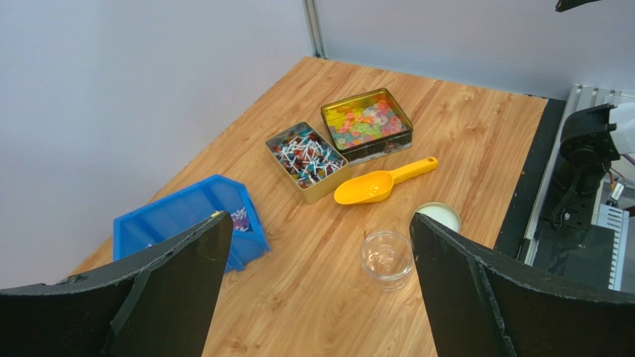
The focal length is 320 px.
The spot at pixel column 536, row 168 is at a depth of 62.6 centimetres.
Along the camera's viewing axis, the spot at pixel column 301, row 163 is 72.4 centimetres out.
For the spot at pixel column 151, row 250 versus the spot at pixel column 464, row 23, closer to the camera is the spot at pixel column 151, row 250.
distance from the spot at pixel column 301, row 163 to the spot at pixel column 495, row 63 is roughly 55.9 centimetres
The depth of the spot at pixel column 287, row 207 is 67.6 centimetres.
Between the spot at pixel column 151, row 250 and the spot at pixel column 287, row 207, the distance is 57.9 centimetres.
